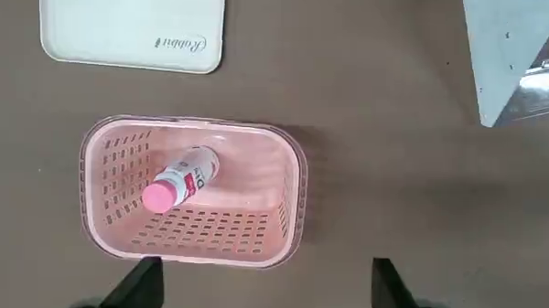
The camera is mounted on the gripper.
To be level with the bottle, the gripper must still advance 33 centimeters.
Along the gripper's pointing direction, the pink cap lies ahead of the fingertips by 27 centimeters.
The arm's lateral step to align the jaws with the bottle is 13 centimeters to the left.
The lateral move that lines the hand up with the pink cap is 15 centimeters to the left.
